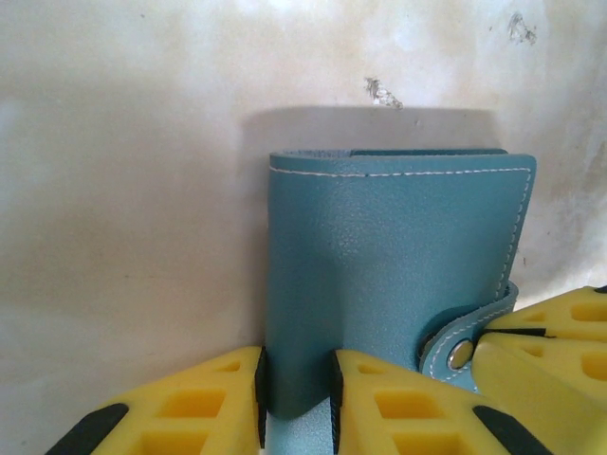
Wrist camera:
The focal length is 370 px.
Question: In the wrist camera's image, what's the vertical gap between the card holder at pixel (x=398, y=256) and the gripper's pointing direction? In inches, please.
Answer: up: 1.1 in

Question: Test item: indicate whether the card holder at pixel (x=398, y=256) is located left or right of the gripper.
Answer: right

